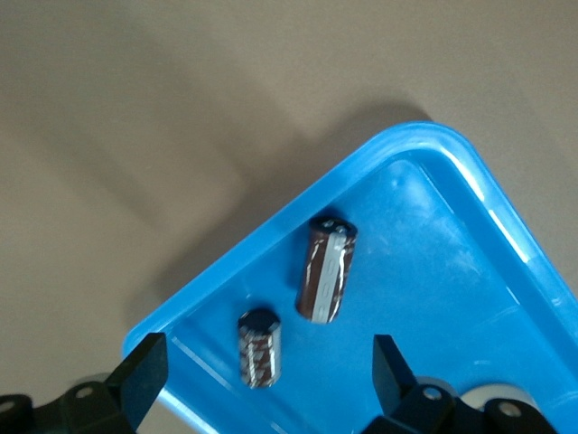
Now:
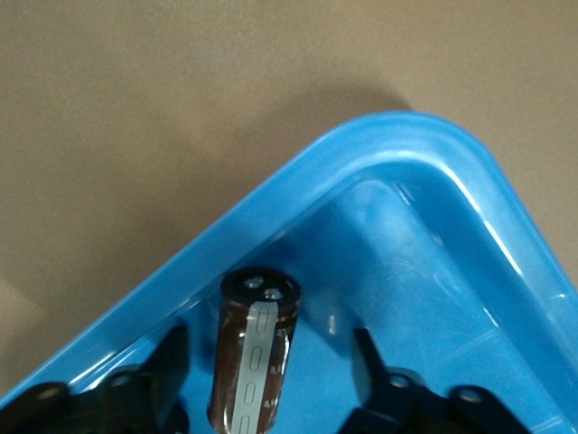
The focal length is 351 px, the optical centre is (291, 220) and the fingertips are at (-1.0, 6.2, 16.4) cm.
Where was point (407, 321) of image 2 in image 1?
[424, 253]
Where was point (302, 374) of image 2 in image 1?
[353, 290]
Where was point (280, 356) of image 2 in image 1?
[345, 267]
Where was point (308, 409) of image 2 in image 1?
[356, 314]
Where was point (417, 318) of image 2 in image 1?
[430, 251]
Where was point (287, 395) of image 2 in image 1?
[344, 301]
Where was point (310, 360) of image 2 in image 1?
[359, 279]
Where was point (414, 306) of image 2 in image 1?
[428, 243]
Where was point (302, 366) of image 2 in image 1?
[354, 283]
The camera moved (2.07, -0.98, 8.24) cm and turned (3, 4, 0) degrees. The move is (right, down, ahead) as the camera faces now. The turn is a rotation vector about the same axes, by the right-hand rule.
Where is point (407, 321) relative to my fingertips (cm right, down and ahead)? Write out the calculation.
In image 1: (424, 253)
Lens distortion: small
With the camera's turn undone = (424, 253) rotated by (-3, -4, 0) degrees = (397, 271)
Shift in y = 271 - 321 = -50 px
Pixels from centre = 271 - 220 = 51 px
Depth = (focal length · move down - pixels from centre · move ahead) / shift = (351 · (-0.98) - 51 · 8.24) / (-50) = (-343.98 - 420.24) / (-50) = -764.22 / (-50) = 15.3 cm
Right of the camera = (x - centre x) · depth / focal length = (407 - 291) · 15.3 / 351 = 5.1 cm
Down from the camera = (y - centre y) · depth / focal length = (321 - 220) · 15.3 / 351 = 4.4 cm
From the fingertips = (right, down, depth) - fingertips = (5.1, 4.4, 15.3) - (-1.0, 6.2, 16.4) = (6.1, -1.8, -1.1) cm
Between the fingers? no
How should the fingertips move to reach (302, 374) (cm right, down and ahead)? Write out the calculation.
In image 1: (353, 290)
Lens distortion: small
With the camera's turn undone = (353, 290) rotated by (-3, -4, 0) degrees = (329, 309)
Shift in y = 309 - 374 = -65 px
Pixels from centre = 309 - 220 = 89 px
Depth = (focal length · move down - pixels from centre · move ahead) / shift = (351 · (-0.98) - 89 · 8.24) / (-65) = (-343.98 - 733.36) / (-65) = -1077.34 / (-65) = 16.6 cm
Right of the camera = (x - centre x) · depth / focal length = (302 - 291) · 16.6 / 351 = 0.5 cm
Down from the camera = (y - centre y) · depth / focal length = (374 - 220) · 16.6 / 351 = 7.3 cm
From the fingertips = (right, down, depth) - fingertips = (0.5, 7.3, 16.6) - (-1.0, 6.2, 16.4) = (1.5, 1.1, 0.2) cm
Between the fingers? maybe
